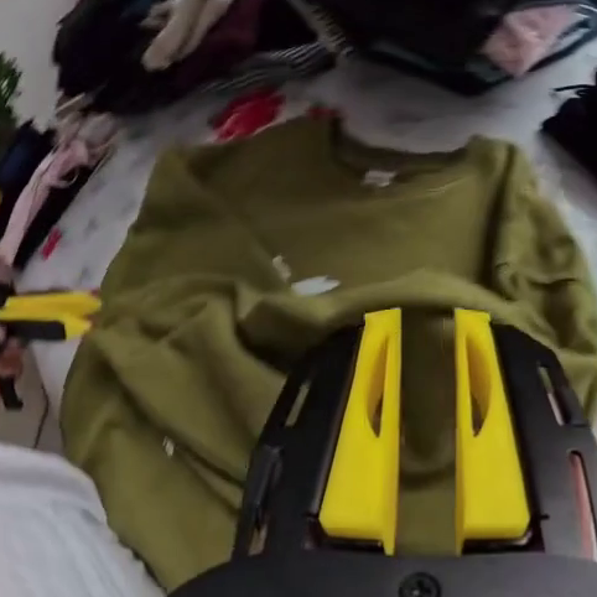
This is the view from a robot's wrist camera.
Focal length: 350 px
Pixel [595, 217] is at a depth of 24 cm.
The picture puts pixel [452, 591] at a depth of 4 cm.
Depth comparison of pixel [265, 217] and pixel [501, 234]: the farther is pixel [265, 217].
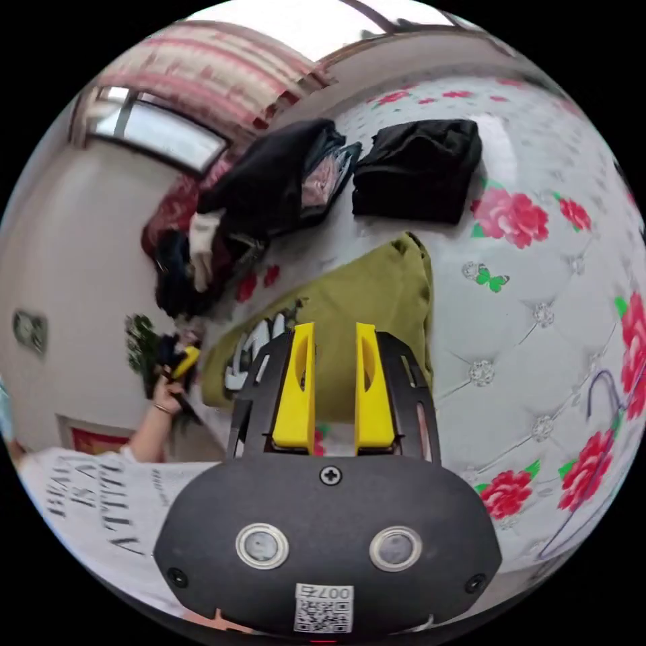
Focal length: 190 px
Pixel [186, 272] is at a depth of 60 cm.
The picture puts pixel [462, 274] at a depth of 21 cm.
Depth comparison of pixel [425, 230] and pixel [451, 408]: the farther is pixel [425, 230].
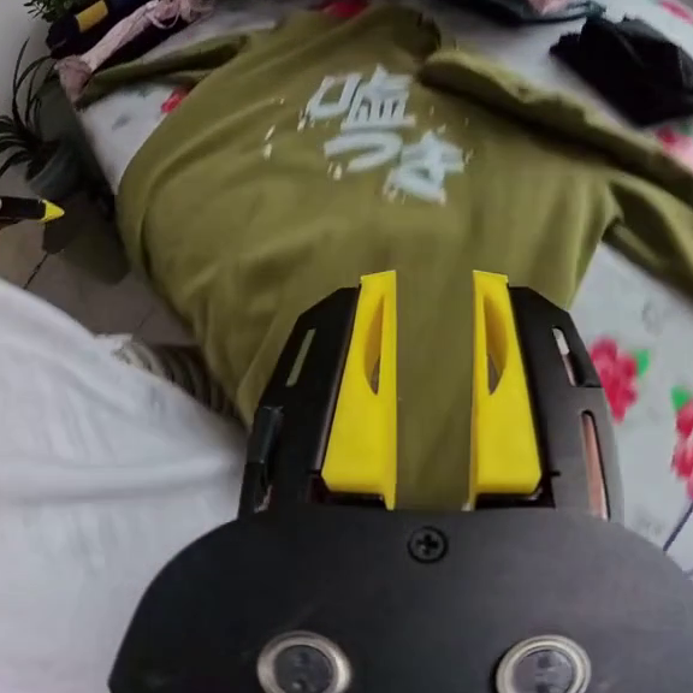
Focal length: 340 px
Pixel [285, 45] is at a depth of 39 cm.
The picture puts pixel [531, 169] at a depth of 28 cm.
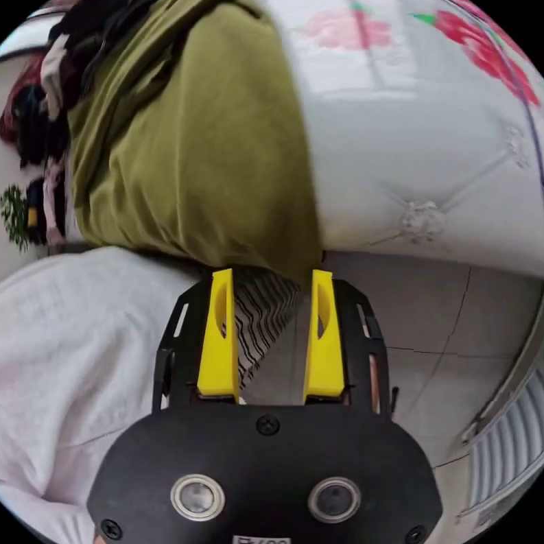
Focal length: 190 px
Pixel [292, 418] is at a depth of 4 cm.
The picture puts pixel [240, 443] at a depth of 4 cm.
